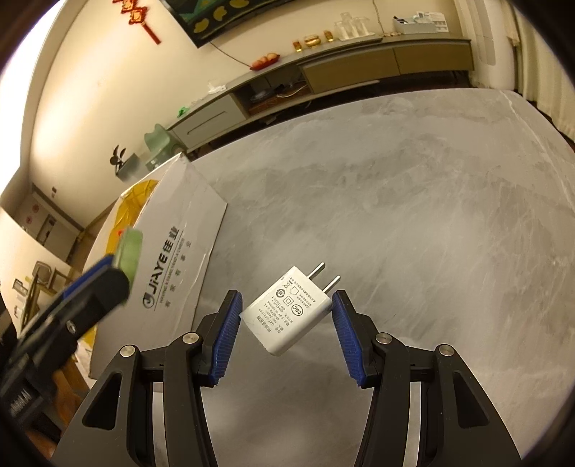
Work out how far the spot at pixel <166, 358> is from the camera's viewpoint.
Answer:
The depth is 6.3 cm.
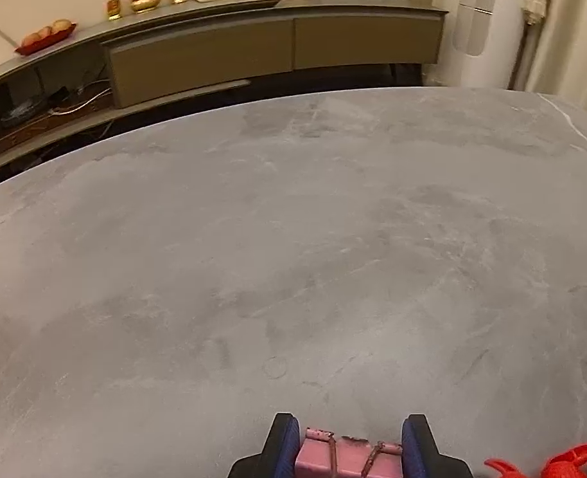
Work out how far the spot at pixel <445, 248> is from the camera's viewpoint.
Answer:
The depth is 18.8 cm.
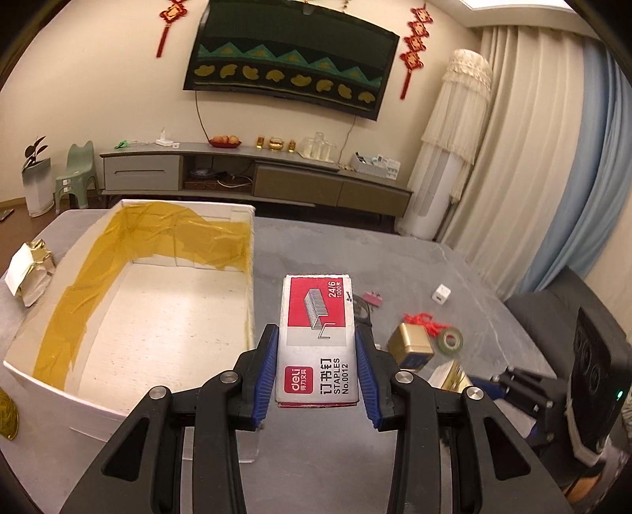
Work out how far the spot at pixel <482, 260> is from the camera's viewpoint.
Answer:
The depth is 159.9 cm.
